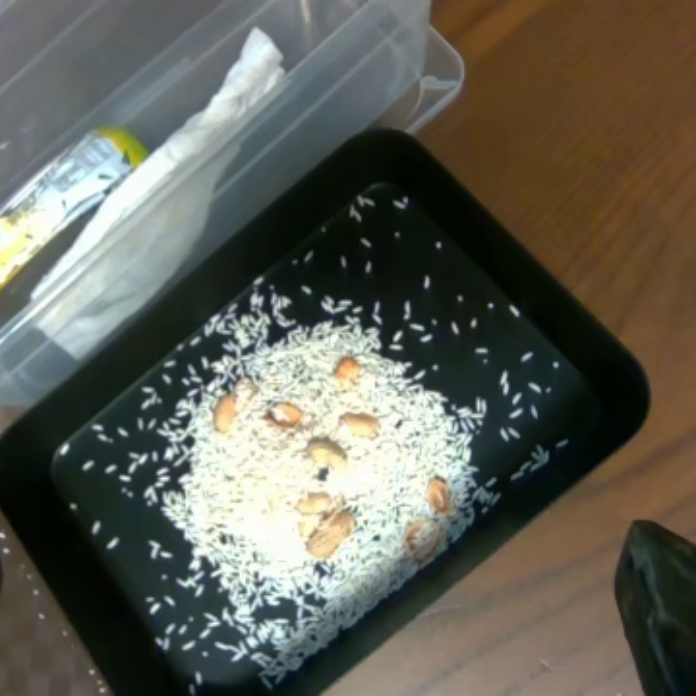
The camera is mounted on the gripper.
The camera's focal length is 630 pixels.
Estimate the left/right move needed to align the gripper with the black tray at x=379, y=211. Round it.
right: 4 cm

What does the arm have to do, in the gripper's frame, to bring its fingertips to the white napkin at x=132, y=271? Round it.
left: 8 cm, down: 2 cm, forward: 22 cm

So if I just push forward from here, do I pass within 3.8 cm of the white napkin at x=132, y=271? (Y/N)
N

